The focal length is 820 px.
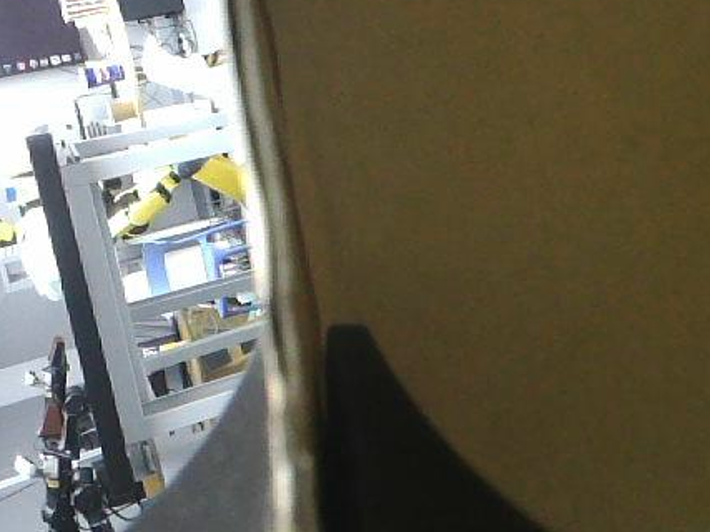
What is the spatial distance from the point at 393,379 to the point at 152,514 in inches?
1.38

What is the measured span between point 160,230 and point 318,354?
500.3 centimetres

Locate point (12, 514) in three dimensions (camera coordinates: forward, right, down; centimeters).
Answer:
(473.8, -192.5, 138.6)

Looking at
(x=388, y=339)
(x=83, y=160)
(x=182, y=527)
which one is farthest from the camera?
(x=83, y=160)

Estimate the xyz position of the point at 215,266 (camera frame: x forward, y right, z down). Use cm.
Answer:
(474.5, -80.8, 0.6)

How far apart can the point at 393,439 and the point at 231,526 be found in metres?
0.02

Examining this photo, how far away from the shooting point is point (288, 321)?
11.6 cm

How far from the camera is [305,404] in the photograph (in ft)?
0.33

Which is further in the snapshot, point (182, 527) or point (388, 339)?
point (388, 339)

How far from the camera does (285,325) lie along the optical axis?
11.5 centimetres

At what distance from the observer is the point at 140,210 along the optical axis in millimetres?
3705

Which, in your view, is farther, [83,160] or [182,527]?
[83,160]

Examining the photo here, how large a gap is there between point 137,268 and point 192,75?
2380 millimetres

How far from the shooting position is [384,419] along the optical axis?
92mm

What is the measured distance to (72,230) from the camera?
170.2 centimetres

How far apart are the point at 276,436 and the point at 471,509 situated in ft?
0.08

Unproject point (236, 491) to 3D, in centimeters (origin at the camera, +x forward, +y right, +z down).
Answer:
(7.9, -1.1, 2.1)

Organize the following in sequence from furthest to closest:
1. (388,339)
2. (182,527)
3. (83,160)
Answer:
(83,160) > (388,339) > (182,527)

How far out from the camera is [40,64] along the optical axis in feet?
18.17

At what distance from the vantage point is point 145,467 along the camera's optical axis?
1.94 meters

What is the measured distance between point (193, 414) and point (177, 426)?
0.04 metres

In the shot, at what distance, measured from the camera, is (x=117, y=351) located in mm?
1773
